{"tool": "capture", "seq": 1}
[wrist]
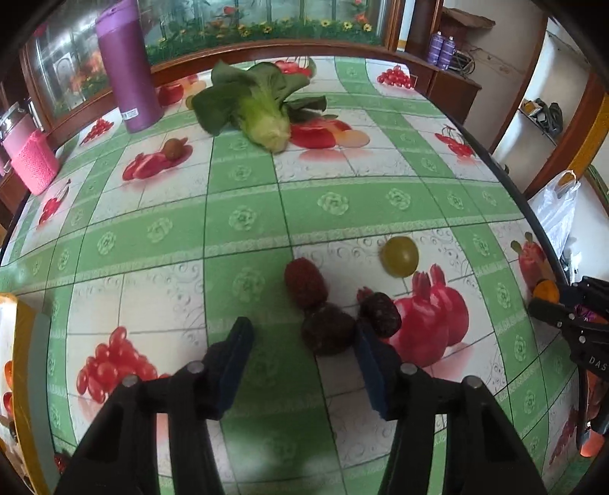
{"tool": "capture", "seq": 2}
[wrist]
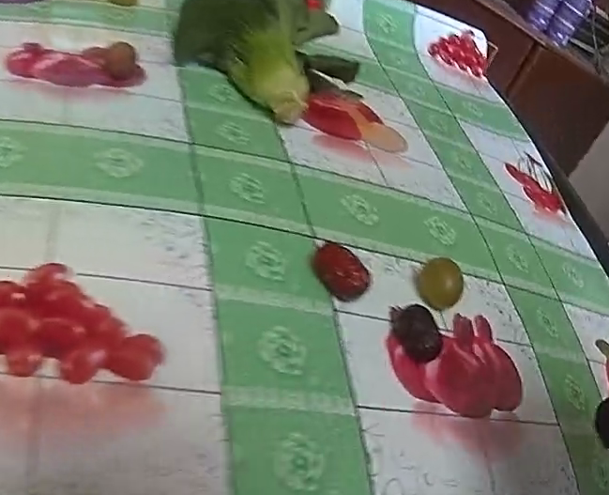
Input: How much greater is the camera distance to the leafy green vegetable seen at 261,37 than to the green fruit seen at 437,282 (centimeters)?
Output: 6.6
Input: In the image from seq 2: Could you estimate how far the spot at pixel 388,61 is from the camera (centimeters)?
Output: 53.0
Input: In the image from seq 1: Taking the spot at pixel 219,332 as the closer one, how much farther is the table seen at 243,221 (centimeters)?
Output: 3.7
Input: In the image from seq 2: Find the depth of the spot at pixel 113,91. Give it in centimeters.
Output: 32.4
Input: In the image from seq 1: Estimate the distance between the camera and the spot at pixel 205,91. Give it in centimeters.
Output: 15.6
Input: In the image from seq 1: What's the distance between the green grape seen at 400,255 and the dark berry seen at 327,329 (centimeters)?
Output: 6.3
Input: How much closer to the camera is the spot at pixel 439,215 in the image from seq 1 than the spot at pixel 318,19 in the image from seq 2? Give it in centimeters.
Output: 22.4
